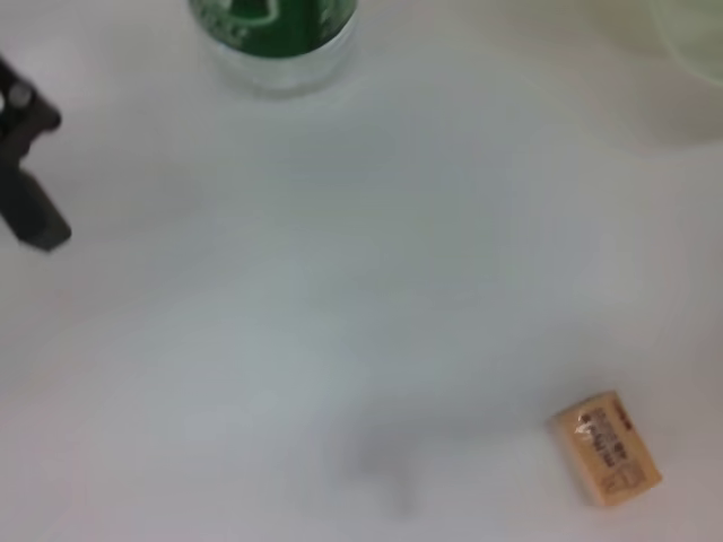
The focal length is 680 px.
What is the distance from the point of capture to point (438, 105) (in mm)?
258

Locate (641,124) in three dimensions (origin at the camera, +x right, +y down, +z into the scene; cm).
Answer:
(10.3, -5.6, 26.1)

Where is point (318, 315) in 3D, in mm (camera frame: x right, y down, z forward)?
(-18, 15, 236)

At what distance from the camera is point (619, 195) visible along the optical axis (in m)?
0.254

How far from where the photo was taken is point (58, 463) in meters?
0.220

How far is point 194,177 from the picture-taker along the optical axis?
0.806 ft

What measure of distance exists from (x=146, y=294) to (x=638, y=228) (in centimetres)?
17.7

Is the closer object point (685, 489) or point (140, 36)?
point (685, 489)

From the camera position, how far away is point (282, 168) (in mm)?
248

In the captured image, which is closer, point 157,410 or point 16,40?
point 157,410

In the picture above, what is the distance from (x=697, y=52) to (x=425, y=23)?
0.106 meters

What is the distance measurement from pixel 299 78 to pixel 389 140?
39 millimetres

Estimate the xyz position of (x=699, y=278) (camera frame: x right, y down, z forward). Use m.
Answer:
(0.118, 0.002, 0.248)

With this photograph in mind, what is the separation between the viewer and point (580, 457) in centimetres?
21.9

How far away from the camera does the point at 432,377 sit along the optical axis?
233mm

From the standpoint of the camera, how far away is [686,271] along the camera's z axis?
24.8 cm

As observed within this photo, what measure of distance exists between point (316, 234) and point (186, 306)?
0.051m

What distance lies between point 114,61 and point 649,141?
201 mm

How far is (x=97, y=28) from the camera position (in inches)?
10.14

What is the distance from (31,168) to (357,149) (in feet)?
0.378
